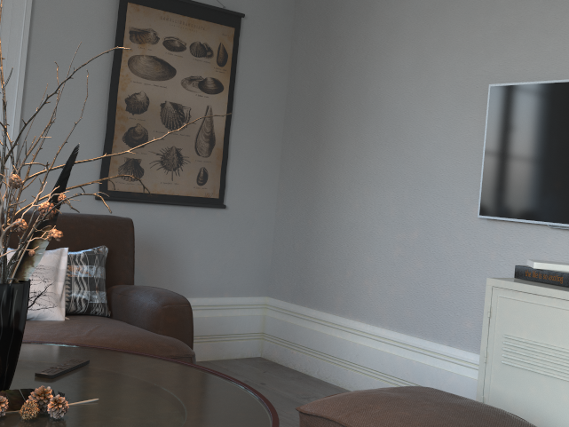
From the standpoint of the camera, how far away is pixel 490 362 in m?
2.86

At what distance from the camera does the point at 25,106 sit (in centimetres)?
387

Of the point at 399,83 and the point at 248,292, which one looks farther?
the point at 248,292

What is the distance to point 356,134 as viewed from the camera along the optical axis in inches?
168

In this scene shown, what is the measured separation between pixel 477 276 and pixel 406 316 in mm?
491

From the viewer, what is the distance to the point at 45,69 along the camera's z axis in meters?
3.91

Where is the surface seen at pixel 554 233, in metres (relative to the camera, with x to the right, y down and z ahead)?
(1.13, 0.09, 3.26)

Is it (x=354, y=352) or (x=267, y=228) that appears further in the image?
(x=267, y=228)

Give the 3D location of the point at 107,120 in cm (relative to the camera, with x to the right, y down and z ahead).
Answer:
(-91, -48, 408)

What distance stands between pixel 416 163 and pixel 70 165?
7.79ft

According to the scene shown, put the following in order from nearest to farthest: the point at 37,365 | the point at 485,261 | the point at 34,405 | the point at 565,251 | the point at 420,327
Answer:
the point at 34,405 → the point at 37,365 → the point at 565,251 → the point at 485,261 → the point at 420,327

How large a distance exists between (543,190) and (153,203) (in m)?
2.06

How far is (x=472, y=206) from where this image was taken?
3.61 meters

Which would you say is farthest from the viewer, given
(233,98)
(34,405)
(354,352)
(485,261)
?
(233,98)

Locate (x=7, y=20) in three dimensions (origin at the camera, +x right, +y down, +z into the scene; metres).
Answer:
(-1.32, -0.92, 3.77)

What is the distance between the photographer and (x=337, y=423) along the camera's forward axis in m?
2.15

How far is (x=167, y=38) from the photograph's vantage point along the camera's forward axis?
424 centimetres

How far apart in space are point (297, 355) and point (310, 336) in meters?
0.16

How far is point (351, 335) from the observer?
419 centimetres

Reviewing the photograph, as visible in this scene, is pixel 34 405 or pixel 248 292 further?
pixel 248 292

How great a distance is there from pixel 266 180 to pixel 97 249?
160cm

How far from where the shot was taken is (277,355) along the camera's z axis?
4.66 m

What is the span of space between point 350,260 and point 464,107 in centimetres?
108
